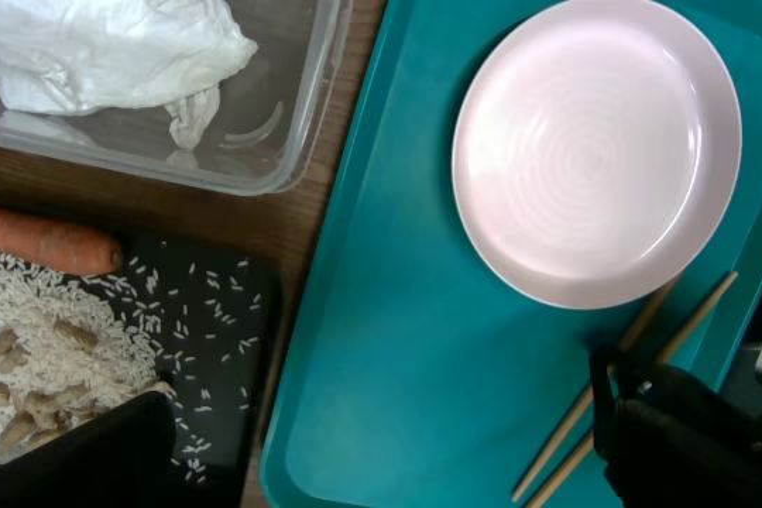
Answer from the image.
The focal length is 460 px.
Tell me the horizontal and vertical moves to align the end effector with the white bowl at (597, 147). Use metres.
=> 0.130 metres right, 0.006 metres up
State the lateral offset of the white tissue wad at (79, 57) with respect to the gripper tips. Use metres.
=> 0.150 metres left
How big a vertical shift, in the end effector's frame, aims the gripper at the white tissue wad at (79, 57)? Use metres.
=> 0.062 metres up
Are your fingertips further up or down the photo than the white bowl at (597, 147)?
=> Down
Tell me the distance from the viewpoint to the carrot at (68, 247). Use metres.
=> About 0.243 metres
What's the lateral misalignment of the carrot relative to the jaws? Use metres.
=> 0.174 metres left
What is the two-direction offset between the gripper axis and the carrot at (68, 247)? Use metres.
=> 0.174 metres left, 0.031 metres down
